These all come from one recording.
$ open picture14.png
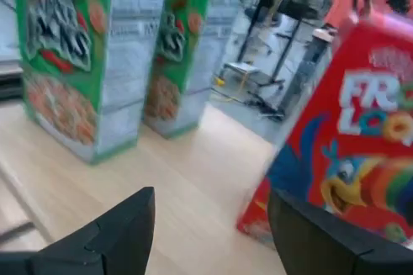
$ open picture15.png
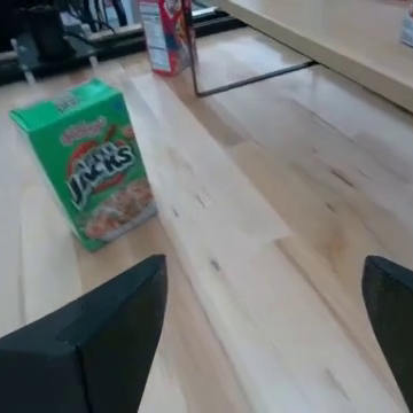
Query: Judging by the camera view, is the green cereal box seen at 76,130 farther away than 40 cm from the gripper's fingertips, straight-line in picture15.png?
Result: No.
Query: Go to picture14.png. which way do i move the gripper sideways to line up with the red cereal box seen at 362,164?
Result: Right.
